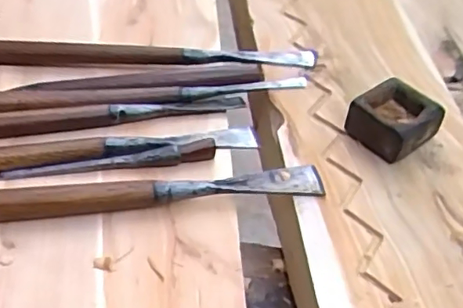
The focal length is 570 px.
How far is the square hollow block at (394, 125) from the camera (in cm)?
39.4
